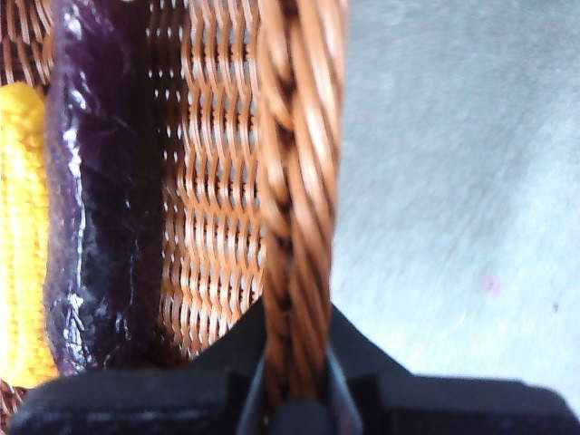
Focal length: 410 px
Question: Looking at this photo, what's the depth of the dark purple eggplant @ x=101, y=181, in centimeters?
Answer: Somewhere near 15.5 cm.

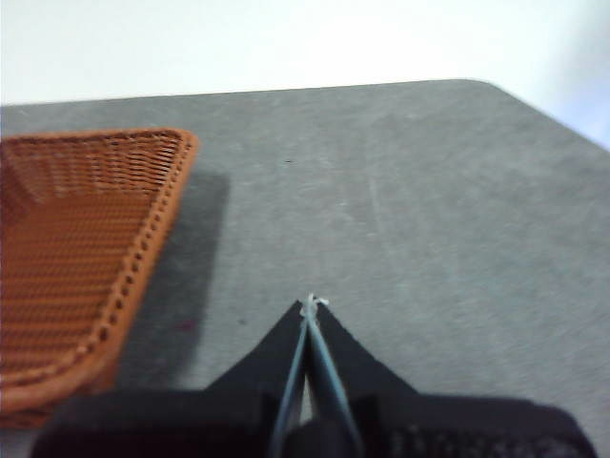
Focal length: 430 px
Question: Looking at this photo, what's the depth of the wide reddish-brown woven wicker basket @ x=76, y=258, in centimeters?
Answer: Somewhere near 33.6 cm.

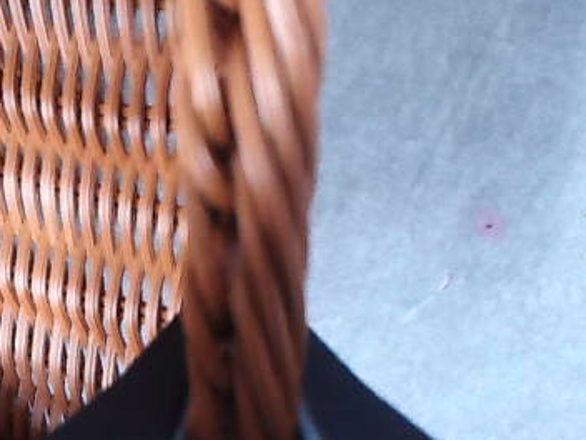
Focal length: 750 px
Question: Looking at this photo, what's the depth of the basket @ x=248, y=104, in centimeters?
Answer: Somewhere near 7.9 cm.

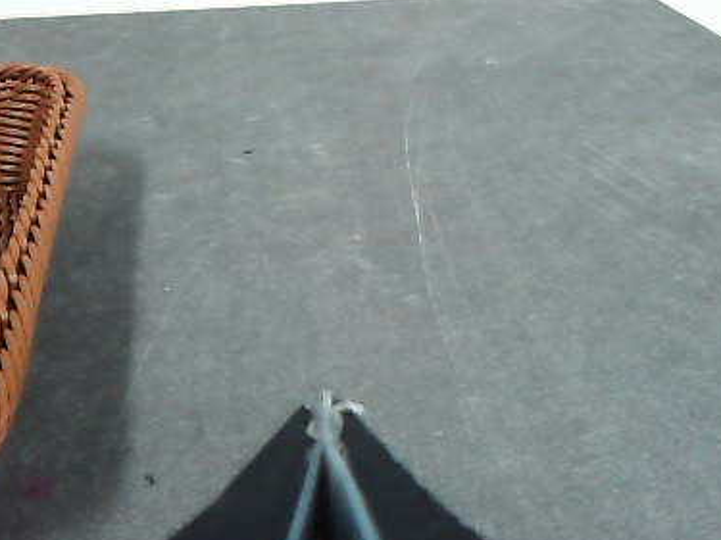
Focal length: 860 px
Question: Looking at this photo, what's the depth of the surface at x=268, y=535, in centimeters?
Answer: Somewhere near 8.8 cm.

